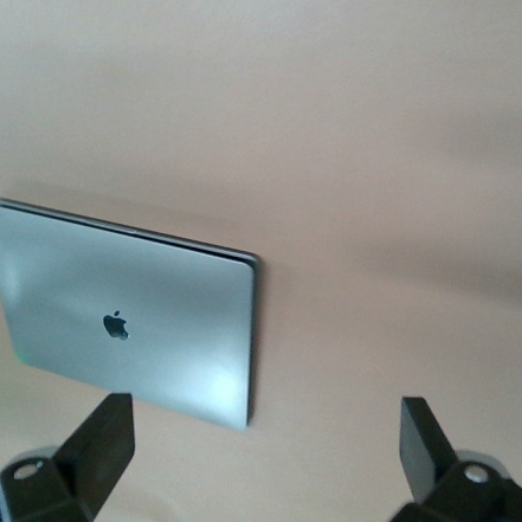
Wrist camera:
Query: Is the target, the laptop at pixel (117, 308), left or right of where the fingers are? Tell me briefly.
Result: To center on the laptop at pixel (117, 308), the arm must translate left.
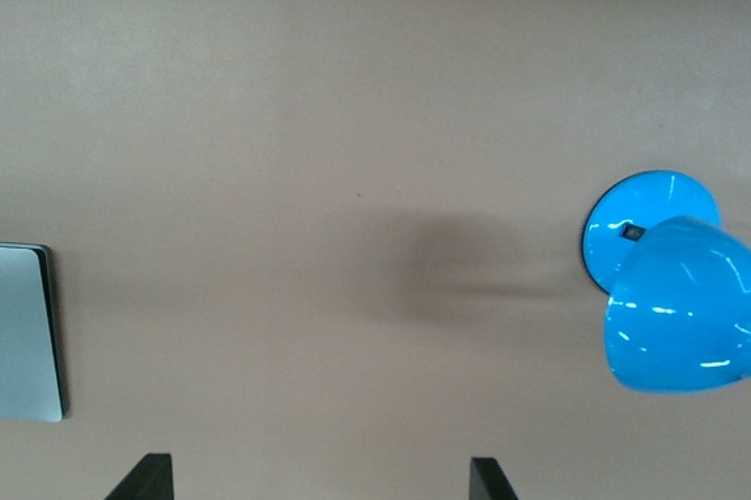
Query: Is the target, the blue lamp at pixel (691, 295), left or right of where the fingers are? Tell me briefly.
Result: To center on the blue lamp at pixel (691, 295), the arm must translate right.
